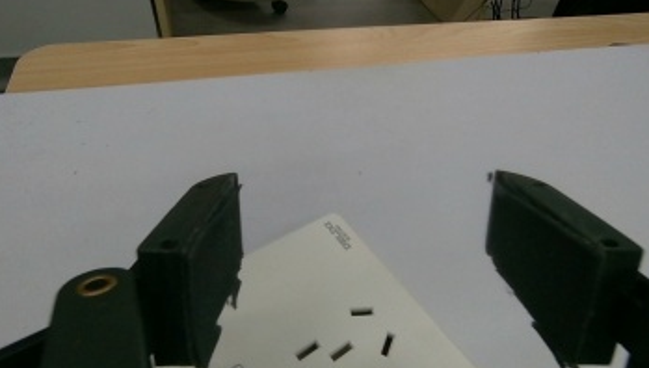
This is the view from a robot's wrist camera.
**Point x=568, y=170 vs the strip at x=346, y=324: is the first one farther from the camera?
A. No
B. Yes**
B. Yes

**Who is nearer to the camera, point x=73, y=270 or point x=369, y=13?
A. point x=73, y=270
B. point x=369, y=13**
A. point x=73, y=270

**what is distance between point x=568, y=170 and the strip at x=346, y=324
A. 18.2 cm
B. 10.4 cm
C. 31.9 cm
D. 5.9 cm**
A. 18.2 cm

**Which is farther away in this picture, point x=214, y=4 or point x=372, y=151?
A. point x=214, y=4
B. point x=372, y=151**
A. point x=214, y=4

